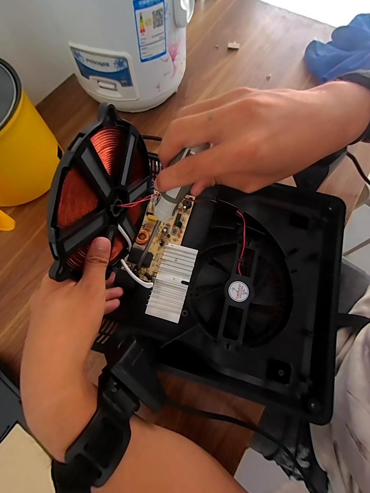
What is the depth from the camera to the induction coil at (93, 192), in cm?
21.8
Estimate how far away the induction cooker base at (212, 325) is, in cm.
28.7
